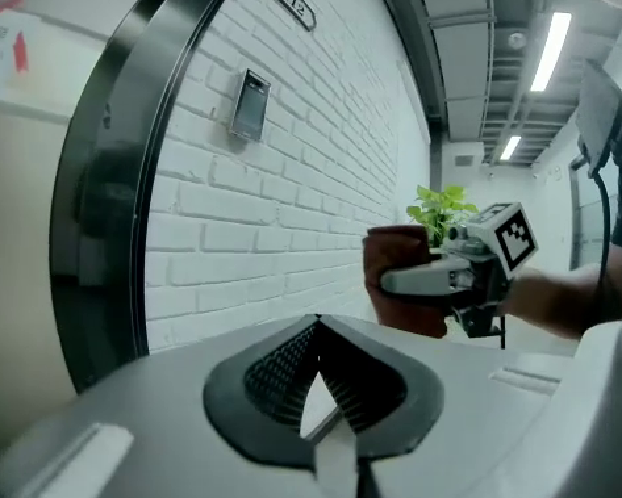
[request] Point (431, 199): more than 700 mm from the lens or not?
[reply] Yep
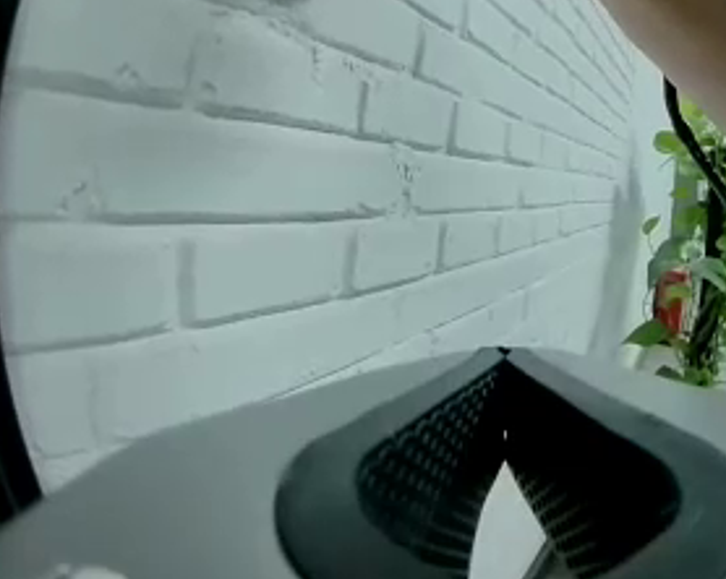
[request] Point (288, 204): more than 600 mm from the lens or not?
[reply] Nope
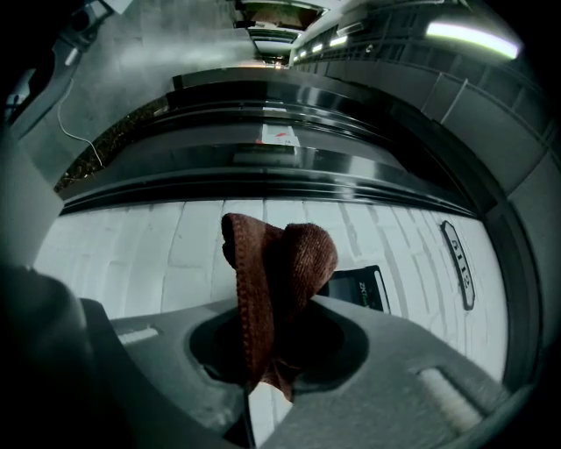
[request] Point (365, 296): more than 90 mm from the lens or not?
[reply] Yep
